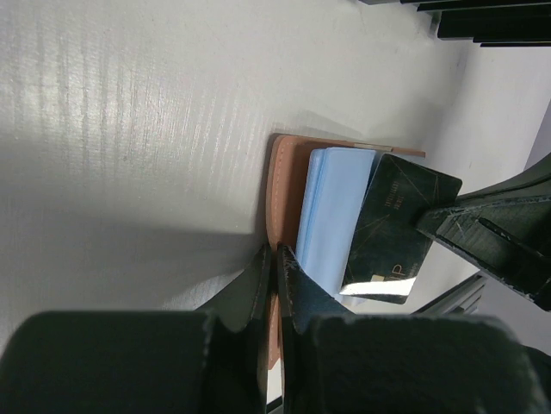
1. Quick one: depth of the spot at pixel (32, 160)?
8.0 centimetres
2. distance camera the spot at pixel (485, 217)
18.1 centimetres
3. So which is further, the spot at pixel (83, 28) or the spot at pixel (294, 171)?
the spot at pixel (294, 171)
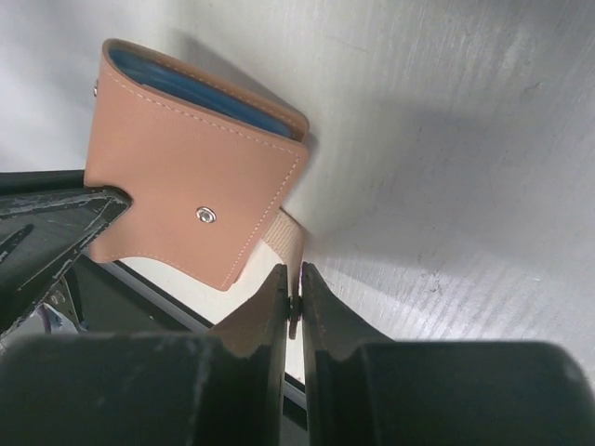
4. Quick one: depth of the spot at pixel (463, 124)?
10.5 centimetres
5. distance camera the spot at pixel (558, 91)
9.0 centimetres
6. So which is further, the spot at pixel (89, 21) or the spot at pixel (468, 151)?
the spot at pixel (89, 21)
